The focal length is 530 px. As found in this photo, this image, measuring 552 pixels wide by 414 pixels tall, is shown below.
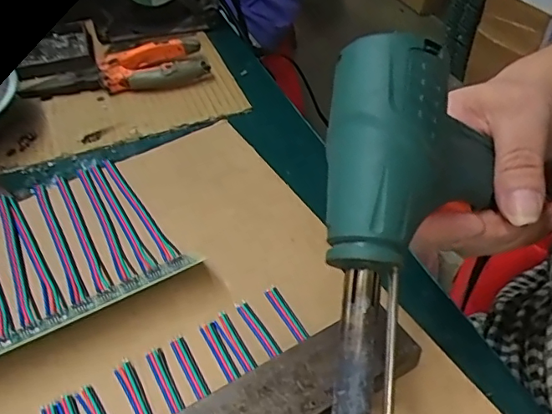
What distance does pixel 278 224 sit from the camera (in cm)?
28.9

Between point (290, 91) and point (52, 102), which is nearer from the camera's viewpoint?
point (52, 102)

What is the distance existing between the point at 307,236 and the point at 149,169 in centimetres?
11.4

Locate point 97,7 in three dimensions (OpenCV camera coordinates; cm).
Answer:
(-18.1, -20.2, 53.2)

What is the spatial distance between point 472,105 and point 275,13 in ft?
3.204

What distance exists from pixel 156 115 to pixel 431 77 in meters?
0.285

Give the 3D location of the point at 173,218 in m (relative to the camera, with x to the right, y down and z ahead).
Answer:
(-0.057, 0.006, 0.295)

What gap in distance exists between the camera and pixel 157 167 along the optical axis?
329mm

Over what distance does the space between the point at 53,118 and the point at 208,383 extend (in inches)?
11.84

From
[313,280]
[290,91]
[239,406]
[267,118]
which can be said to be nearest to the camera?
[239,406]

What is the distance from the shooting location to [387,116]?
184 millimetres

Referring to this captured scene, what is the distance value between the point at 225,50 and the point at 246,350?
13.63 inches

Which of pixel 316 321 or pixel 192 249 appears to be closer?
pixel 316 321

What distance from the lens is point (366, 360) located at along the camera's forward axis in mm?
172

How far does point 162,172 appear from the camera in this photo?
32.5 centimetres

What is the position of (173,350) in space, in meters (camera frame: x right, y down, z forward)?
(-0.046, 0.065, 0.235)

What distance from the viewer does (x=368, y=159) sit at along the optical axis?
0.183m

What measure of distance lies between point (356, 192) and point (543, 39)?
5.227ft

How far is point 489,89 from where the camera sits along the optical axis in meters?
0.254

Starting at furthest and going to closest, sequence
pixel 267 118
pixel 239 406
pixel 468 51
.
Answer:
pixel 468 51 → pixel 267 118 → pixel 239 406

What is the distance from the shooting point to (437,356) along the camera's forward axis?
226 millimetres

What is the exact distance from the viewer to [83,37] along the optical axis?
0.510 metres

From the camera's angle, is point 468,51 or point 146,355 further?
point 468,51
